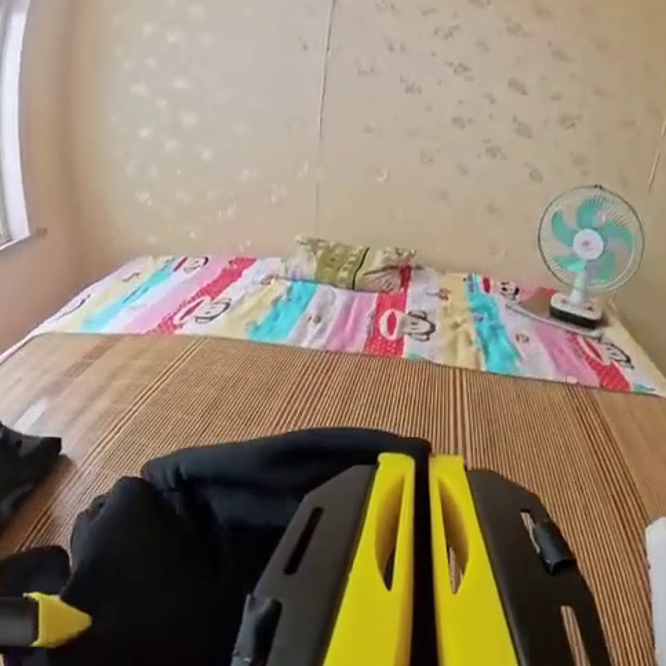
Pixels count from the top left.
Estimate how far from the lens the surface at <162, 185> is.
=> 6.3 feet
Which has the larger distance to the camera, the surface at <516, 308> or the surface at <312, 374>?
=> The surface at <516, 308>
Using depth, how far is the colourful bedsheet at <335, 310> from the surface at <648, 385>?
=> 3.6 feet
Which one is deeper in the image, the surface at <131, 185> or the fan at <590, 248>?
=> The surface at <131, 185>
